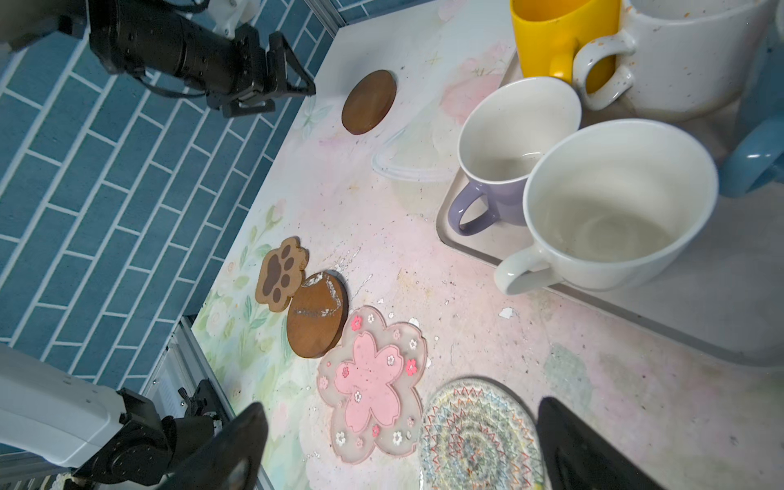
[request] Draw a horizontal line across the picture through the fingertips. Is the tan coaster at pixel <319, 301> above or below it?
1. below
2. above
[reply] 2
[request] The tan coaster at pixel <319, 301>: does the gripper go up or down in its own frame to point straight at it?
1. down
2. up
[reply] 1
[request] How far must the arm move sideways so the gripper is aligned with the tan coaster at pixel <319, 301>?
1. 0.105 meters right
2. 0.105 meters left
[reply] 2
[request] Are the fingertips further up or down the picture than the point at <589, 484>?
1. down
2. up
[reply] 2
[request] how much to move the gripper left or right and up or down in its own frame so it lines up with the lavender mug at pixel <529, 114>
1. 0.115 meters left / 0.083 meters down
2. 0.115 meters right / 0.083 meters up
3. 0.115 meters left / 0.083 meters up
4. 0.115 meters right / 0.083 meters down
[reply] 2
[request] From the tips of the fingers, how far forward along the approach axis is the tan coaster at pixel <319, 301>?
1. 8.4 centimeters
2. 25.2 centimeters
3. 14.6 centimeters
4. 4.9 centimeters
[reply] 2
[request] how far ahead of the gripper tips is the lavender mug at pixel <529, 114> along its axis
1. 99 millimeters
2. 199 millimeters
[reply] 2
